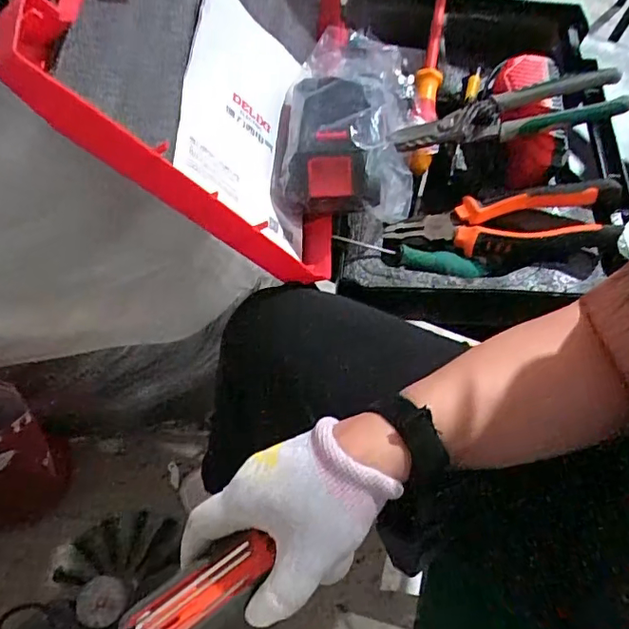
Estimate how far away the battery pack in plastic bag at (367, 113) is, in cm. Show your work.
Edges: (377, 40), (377, 219)
Actual size across the line of sight ≈ 15.4 cm
Size in the image = 219 - 40 = 179 px
Focal length ≈ 540 px
Depth = focal length * actual size / size in the image = 540 * 15.4 / 179 = 46.5 cm
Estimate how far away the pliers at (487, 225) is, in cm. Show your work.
Edges: (382, 235), (618, 205)
Actual size across the line of sight ≈ 20.7 cm
Size in the image = sqrt((618 - 382)^2 + (235 - 205)^2) = 238 px
Depth = focal length * actual size / size in the image = 540 * 20.7 / 238 = 47.0 cm
